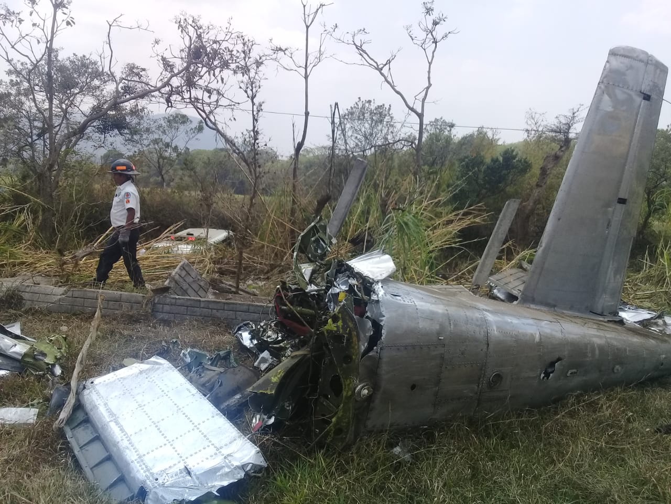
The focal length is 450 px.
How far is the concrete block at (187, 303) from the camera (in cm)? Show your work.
Edge pixels: (175, 301), (201, 303)
Actual span ~ 30.7 cm
Span in the image = sqrt((201 - 175)**2 + (303 - 301)**2) = 26 px
Distance from the camera = focal length * actual span / span in the image = 450 * 30.7 / 26 = 531.3 cm
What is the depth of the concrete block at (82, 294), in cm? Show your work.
Edge pixels: (67, 292), (99, 295)
Actual span ~ 39.3 cm
Span in the image = sqrt((99 - 67)**2 + (295 - 292)**2) = 32 px
Distance from the camera = focal length * actual span / span in the image = 450 * 39.3 / 32 = 552.7 cm
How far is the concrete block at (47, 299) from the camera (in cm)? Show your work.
Edge pixels: (37, 298), (59, 298)
Actual span ~ 26.6 cm
Span in the image = 59 - 37 = 22 px
Distance from the camera = focal length * actual span / span in the image = 450 * 26.6 / 22 = 544.1 cm
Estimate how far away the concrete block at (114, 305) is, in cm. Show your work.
Edge pixels: (102, 304), (123, 306)
Actual span ~ 24.7 cm
Span in the image = sqrt((123 - 102)**2 + (306 - 304)**2) = 21 px
Distance from the camera = focal length * actual span / span in the image = 450 * 24.7 / 21 = 529.3 cm
